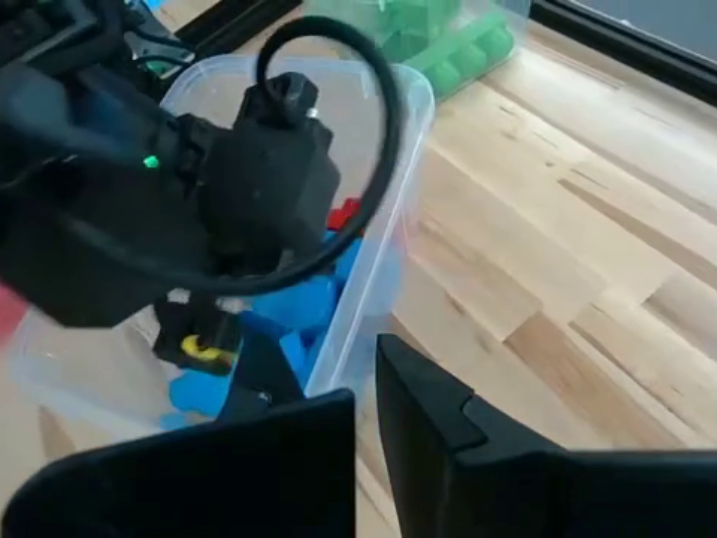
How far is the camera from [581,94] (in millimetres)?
449

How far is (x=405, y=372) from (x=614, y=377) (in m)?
0.298

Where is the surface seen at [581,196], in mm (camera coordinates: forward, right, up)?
(402, 181, 59)

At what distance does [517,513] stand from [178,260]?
0.148 metres

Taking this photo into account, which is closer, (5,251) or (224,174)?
(5,251)

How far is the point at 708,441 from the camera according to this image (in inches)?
12.07

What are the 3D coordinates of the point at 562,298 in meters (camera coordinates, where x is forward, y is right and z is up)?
(0.366, 0.151, -0.022)

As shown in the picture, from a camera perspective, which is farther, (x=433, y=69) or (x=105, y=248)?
(x=433, y=69)

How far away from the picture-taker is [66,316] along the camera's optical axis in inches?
6.07

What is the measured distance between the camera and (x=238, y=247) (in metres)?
0.201

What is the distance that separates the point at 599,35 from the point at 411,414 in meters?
0.502

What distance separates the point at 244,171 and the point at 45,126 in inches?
3.34

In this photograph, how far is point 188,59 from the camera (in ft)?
1.857

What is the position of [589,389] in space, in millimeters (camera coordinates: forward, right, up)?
(333, 155, -81)

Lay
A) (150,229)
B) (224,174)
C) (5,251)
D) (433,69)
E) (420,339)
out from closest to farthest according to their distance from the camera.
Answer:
(5,251) → (150,229) → (224,174) → (420,339) → (433,69)

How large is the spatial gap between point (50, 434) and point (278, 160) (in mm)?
347

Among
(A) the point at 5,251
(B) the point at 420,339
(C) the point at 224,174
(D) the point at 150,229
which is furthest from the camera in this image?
(B) the point at 420,339

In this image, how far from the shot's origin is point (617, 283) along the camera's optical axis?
363mm

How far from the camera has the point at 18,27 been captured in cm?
16.1

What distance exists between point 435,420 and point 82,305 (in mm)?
131

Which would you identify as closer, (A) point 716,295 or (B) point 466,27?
(A) point 716,295

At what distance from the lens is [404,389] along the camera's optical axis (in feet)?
0.283

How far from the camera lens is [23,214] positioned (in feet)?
0.442
